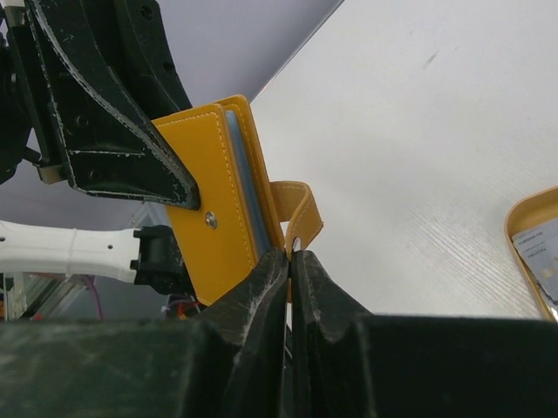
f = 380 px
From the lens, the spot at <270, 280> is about 4.3 in away.
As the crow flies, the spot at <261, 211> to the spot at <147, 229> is 16.3 in.
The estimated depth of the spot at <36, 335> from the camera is 1.3 in.
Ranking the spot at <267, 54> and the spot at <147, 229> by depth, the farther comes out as the spot at <267, 54>.
